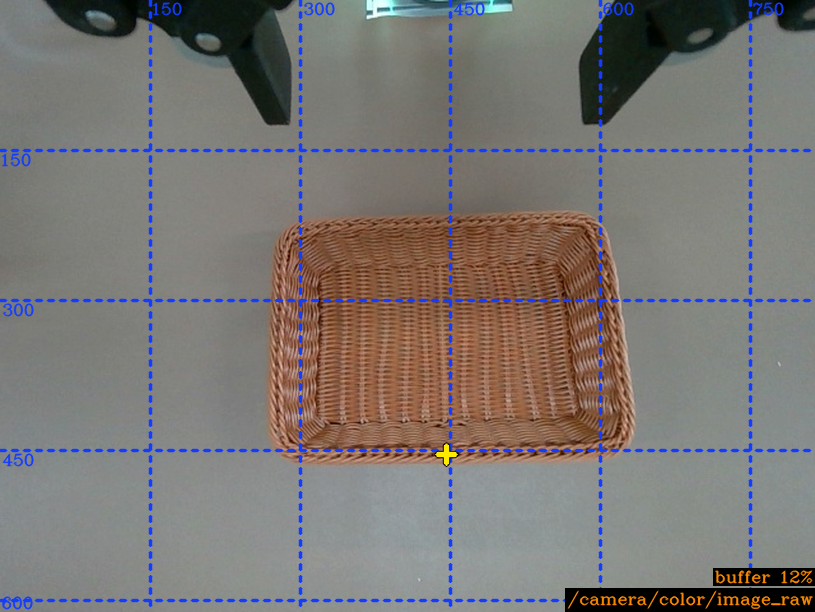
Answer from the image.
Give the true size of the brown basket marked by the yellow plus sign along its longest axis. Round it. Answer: ~34cm
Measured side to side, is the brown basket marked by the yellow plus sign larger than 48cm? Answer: Nope
